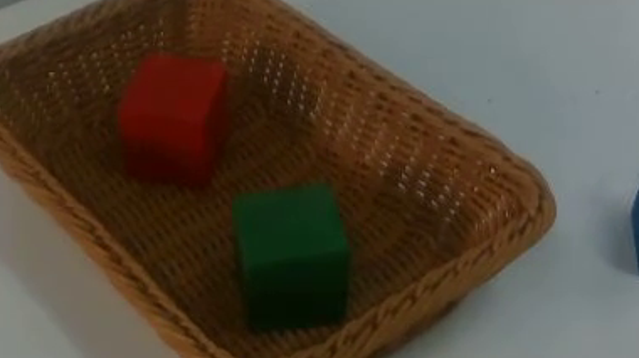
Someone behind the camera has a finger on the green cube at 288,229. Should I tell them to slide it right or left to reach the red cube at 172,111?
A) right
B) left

B) left

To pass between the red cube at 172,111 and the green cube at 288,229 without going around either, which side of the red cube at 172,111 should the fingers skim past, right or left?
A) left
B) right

B) right

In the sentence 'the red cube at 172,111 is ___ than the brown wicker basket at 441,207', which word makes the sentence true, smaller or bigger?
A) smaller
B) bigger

A) smaller

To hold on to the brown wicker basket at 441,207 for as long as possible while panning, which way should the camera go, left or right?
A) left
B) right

B) right

